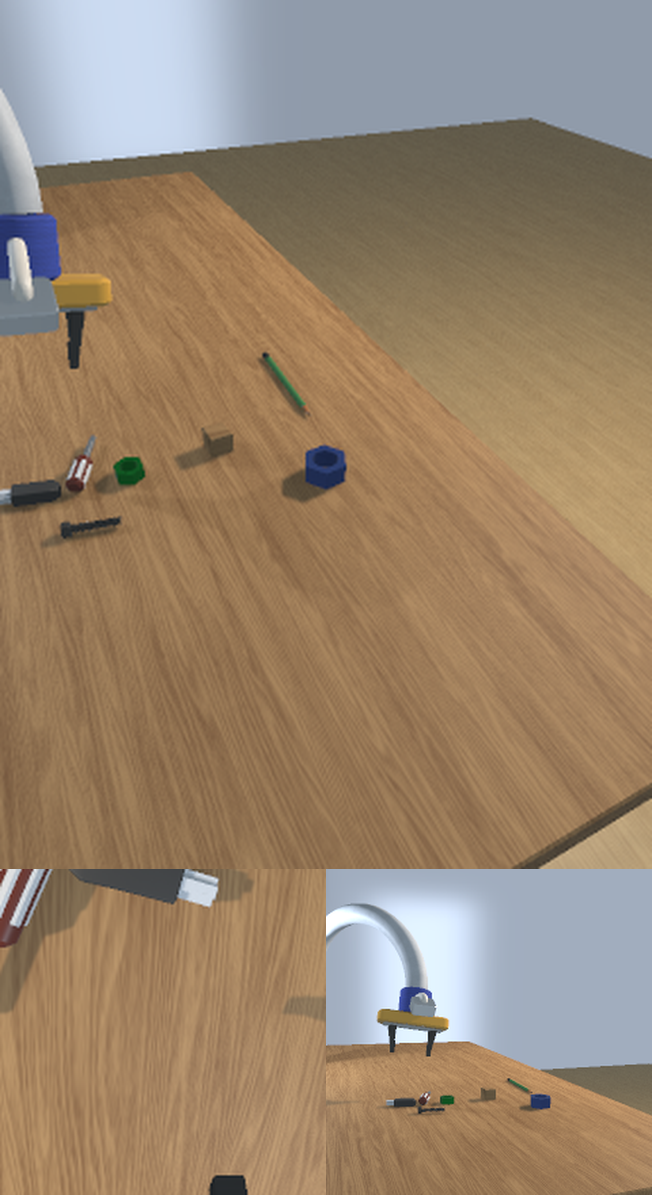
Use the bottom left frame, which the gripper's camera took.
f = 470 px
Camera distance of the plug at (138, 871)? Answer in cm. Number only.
16.4
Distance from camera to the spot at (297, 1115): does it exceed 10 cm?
yes
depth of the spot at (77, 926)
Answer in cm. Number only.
18.0
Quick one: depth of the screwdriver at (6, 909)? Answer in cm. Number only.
15.4
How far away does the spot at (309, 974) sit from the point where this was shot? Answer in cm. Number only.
21.3
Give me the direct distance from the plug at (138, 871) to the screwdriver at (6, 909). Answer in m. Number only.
0.049
